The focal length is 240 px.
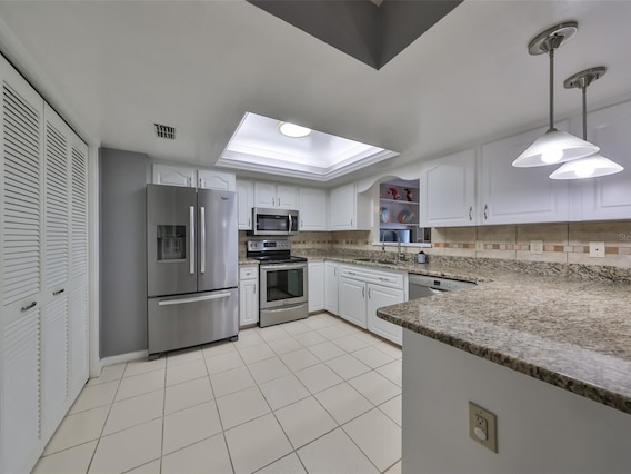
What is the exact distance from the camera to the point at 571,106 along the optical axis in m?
1.67

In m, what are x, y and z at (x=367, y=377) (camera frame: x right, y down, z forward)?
(0.42, 1.18, 2.08)

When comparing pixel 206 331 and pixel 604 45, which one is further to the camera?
pixel 206 331

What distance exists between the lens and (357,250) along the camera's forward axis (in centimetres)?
393

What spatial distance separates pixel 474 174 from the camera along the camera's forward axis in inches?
91.4

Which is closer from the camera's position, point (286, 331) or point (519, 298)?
point (519, 298)

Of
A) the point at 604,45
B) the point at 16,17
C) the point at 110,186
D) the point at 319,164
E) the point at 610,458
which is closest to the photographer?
the point at 610,458

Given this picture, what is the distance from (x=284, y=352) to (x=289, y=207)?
6.73 ft

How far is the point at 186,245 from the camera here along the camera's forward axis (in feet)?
7.97

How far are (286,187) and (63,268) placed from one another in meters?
2.67

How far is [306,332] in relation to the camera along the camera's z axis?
302 centimetres

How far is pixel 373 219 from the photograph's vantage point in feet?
12.1

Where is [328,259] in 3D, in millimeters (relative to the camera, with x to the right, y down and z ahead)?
(172, 338, 3660)

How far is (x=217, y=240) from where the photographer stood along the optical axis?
2608 mm

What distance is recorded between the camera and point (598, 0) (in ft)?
3.06

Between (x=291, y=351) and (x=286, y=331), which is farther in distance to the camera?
(x=286, y=331)

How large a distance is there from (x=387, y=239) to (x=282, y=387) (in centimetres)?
251

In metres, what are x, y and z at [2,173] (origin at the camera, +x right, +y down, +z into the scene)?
(-1.36, -0.28, 0.99)

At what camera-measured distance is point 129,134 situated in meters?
1.91

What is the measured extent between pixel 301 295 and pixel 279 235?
992mm

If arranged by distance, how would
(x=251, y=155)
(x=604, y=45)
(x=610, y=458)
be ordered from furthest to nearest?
(x=251, y=155) > (x=604, y=45) > (x=610, y=458)

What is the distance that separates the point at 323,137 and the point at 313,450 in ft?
8.85

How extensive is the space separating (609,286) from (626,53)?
1.26 metres
